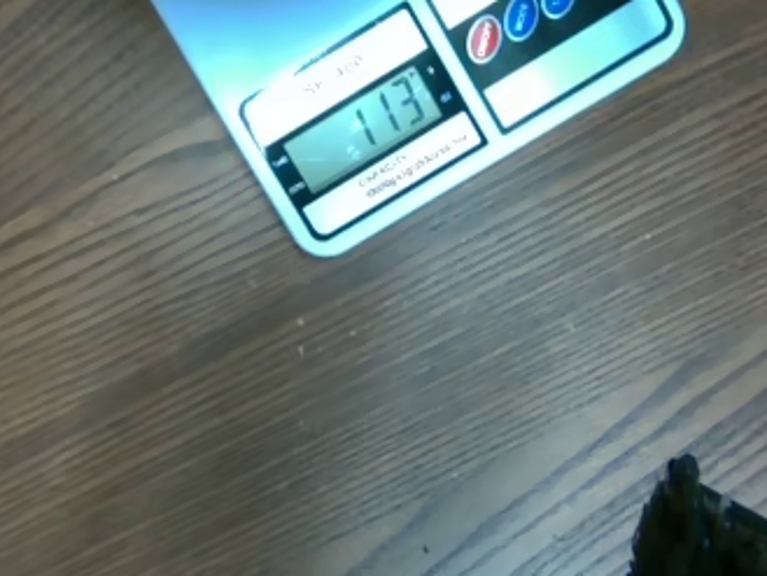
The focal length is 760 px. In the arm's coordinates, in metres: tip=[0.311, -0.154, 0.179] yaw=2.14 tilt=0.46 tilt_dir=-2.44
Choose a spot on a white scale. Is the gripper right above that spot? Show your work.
White scale: at (399, 66)
Going straight down, the gripper lands at: (323, 334)
Gap right in the picture ≈ 0.026 m
Gap up in the picture ≈ 0.094 m
Picture right, in the arm's axes = (cos(yaw), sin(yaw)) = (cos(2.14), sin(2.14)) = (-0.539, 0.842)
Picture up, in the arm's axes = (-sin(yaw), cos(yaw)) = (-0.842, -0.539)
Move = gap right × picture right + gap up × picture up = 0.026 × (-0.539, 0.842) + 0.094 × (-0.842, -0.539) = (-0.093, -0.029) m
Target = tip + move = (0.311, -0.154) + (-0.093, -0.029) = (0.218, -0.183) m
Length of the move = √((-0.093)² + (-0.029)²) = 0.097 m
Lined up (within 0.02 m)? 0.097 ≥ 0.02, so no
